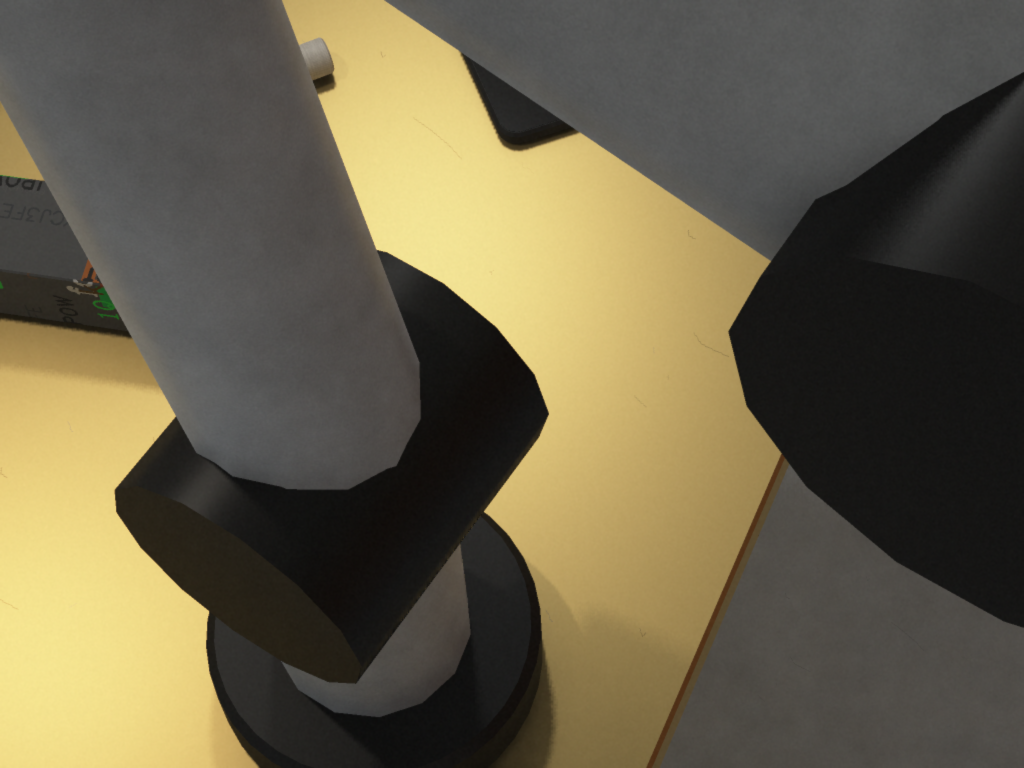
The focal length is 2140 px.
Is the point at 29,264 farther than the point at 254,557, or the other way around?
the point at 29,264

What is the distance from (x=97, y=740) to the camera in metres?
0.892

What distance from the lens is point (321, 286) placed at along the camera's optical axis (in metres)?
0.626

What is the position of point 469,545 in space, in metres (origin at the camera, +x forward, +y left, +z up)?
(0.891, 0.018, -0.067)

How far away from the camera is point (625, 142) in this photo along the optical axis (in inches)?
15.59

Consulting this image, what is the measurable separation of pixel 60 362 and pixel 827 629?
90.4 cm

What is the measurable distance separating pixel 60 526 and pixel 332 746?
17.7 cm

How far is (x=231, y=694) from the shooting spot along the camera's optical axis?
33.96 inches

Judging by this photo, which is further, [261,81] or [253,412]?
[253,412]

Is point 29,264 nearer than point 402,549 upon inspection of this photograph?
No

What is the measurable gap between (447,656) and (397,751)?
0.043 meters

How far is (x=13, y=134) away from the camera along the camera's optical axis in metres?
1.048

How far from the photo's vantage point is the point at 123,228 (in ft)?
1.921

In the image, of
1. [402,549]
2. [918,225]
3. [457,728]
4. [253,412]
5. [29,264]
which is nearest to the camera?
[918,225]

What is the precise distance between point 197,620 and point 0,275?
185 mm

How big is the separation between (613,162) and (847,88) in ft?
2.182

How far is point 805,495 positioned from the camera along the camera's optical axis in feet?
5.874

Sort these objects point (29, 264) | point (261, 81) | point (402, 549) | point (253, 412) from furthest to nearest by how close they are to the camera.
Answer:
point (29, 264), point (402, 549), point (253, 412), point (261, 81)

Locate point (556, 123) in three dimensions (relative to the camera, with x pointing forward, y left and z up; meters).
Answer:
(1.030, -0.021, 0.126)

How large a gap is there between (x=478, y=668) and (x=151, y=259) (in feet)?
1.050

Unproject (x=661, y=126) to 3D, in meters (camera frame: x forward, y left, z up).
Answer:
(0.384, -0.027, 0.046)

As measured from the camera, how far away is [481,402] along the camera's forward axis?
725mm

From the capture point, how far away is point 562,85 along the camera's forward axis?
1.282ft
